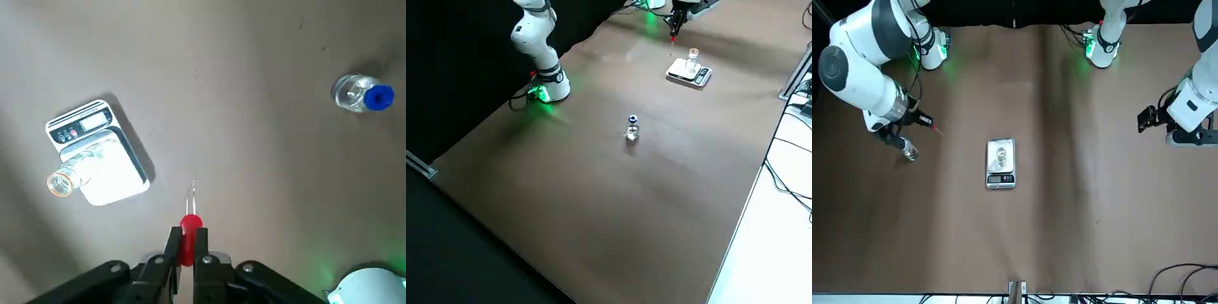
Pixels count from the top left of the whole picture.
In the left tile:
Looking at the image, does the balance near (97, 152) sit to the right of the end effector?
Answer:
No.
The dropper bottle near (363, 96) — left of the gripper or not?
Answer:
No.
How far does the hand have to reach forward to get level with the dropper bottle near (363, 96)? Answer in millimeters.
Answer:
214 millimeters.
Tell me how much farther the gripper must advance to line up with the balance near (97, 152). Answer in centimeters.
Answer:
32.1 centimeters.
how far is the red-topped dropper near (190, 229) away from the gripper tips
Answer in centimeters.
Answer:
0.6 centimeters.
